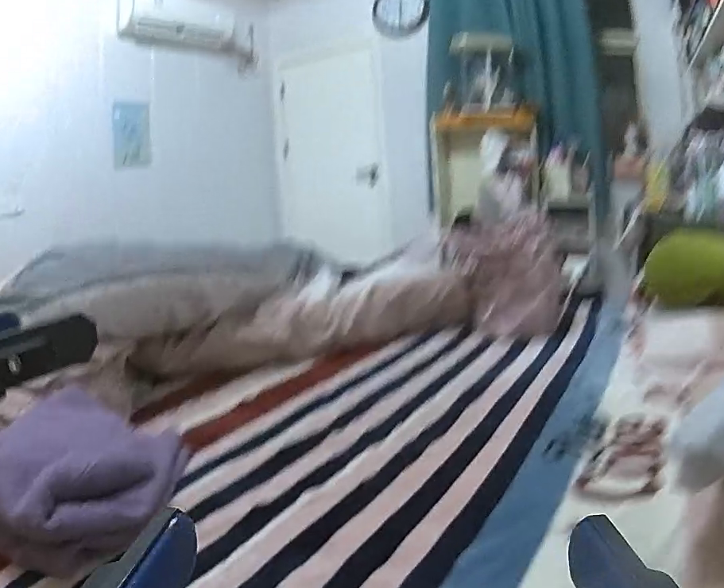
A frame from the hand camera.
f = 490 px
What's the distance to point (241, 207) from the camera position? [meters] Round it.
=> approx. 3.6 m
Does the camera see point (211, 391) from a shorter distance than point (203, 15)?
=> yes
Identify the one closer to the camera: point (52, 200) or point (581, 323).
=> point (581, 323)
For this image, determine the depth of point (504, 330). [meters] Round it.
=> approx. 1.1 m
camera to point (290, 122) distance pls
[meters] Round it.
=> approx. 3.7 m
